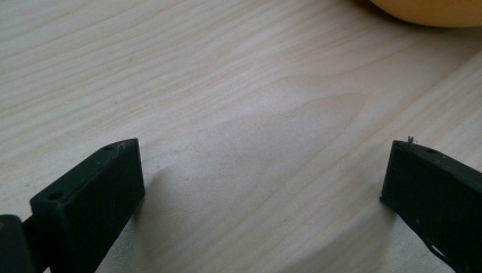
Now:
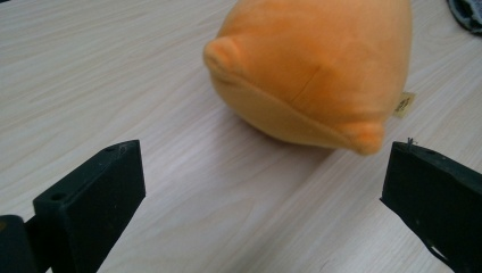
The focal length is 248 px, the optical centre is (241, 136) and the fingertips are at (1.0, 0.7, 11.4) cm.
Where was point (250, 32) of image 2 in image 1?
out of view
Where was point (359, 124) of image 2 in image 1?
out of view
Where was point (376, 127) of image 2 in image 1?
out of view
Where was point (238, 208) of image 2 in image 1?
[343, 102]
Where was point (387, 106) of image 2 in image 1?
out of view
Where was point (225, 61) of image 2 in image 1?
out of view
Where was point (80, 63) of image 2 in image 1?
out of view
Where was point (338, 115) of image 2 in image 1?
out of view
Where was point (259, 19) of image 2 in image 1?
out of view
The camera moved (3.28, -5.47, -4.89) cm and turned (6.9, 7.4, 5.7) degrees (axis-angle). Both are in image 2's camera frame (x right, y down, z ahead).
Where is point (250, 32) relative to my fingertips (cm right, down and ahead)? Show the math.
In image 1: out of view, so can't triangulate
Depth ≈ 12.1 cm
Right of the camera = (x - centre x) * depth / focal length = (250 - 241) * 12.1 / 248 = 0.4 cm
Down from the camera = (y - centre y) * depth / focal length = (32 - 136) * 12.1 / 248 = -5.1 cm
From the fingertips = (right, down, depth) - fingertips = (0.4, -5.1, 12.1) - (1.0, 0.7, 11.4) = (-0.6, -5.8, 0.7) cm
If I closed now, would that point be between the fingertips? no
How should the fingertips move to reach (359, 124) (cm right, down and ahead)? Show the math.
In image 1: out of view, so can't triangulate
Depth ≈ 11.9 cm
Right of the camera = (x - centre x) * depth / focal length = (359 - 241) * 11.9 / 248 = 5.7 cm
Down from the camera = (y - centre y) * depth / focal length = (124 - 136) * 11.9 / 248 = -0.6 cm
From the fingertips = (right, down, depth) - fingertips = (5.7, -0.6, 11.9) - (1.0, 0.7, 11.4) = (4.7, -1.3, 0.5) cm
If I closed now, would that point be between the fingertips? maybe
